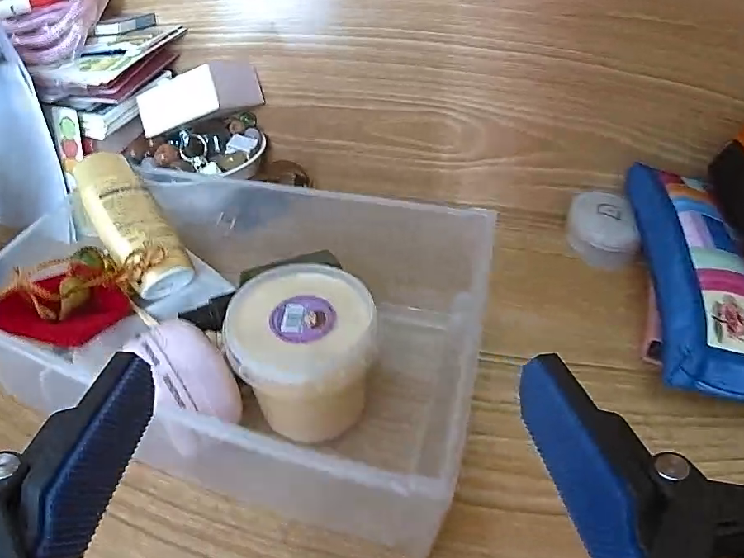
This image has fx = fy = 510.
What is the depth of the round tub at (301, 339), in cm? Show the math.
True size ≈ 6.2 cm
Edge pixels: (227, 353), (376, 353)
Size in pixels = 376 - 227 = 149 px
Distance = focal length × true size / size in pixels = 510 × 6.2 / 149 = 21.2 cm
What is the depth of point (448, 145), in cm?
38.9
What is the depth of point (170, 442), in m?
0.188
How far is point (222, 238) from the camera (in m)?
0.334
